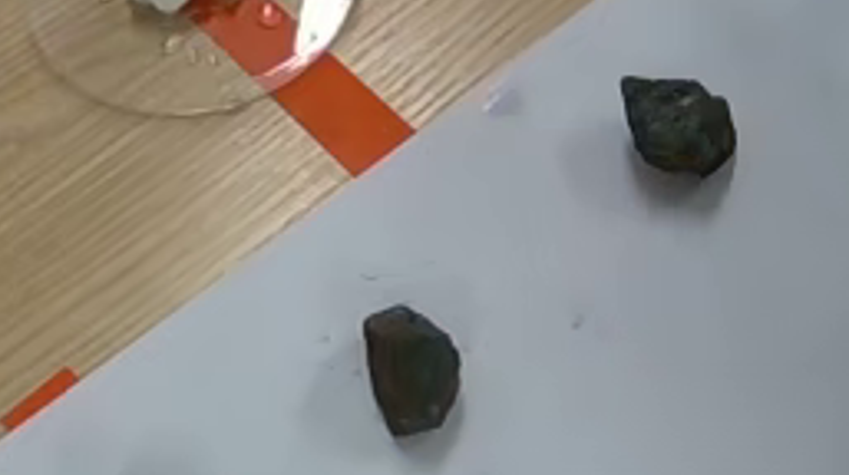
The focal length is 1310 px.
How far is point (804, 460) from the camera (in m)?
0.271
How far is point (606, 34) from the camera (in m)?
0.328
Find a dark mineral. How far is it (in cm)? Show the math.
Location: (678, 120)
Edge pixels: (630, 124), (735, 131)
Size in the image = √((735 − 630)² + (131 − 124)²) = 105 px
Real size ≈ 2.4 cm
Depth = focal length × real size ÷ size in the image = 1310 × 2.4 ÷ 105 = 29.9 cm
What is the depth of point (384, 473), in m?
0.280
